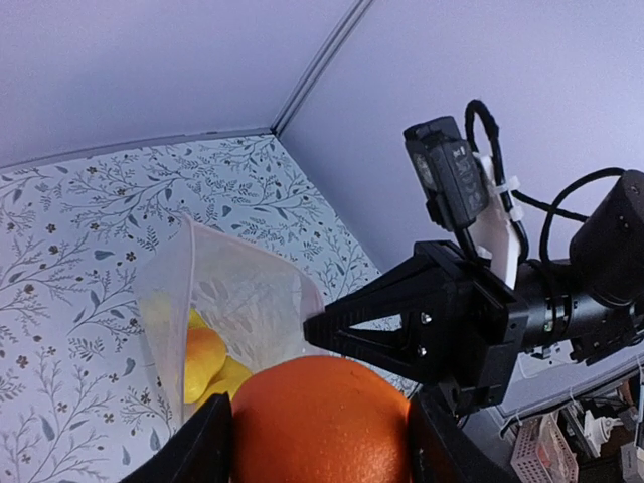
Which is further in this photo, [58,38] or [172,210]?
[172,210]

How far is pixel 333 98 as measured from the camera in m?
0.825

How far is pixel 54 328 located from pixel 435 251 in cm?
46.5

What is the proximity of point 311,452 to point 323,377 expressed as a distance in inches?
0.91

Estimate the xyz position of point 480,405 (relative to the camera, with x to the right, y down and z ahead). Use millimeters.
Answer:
(84, 87, 150)

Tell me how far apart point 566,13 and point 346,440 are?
0.751 m

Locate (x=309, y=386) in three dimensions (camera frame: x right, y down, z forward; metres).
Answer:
(-0.003, 0.042, 0.090)

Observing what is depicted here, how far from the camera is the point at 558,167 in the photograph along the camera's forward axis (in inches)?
21.35

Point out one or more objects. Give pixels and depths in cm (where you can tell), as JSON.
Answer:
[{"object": "zip-top bag", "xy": [242, 302]}, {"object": "orange", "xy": [320, 423], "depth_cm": 8.0}]

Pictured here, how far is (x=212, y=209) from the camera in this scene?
24.87 inches

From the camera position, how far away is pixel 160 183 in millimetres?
596

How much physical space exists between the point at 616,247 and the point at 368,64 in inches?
29.00

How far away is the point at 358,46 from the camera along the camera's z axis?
73.8 cm

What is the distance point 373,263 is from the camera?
34.33 inches

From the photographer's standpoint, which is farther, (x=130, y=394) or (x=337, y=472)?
(x=130, y=394)

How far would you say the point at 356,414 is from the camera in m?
0.083

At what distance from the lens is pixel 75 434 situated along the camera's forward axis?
0.976 ft

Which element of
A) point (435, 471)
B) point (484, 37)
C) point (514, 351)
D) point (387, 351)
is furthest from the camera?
point (484, 37)
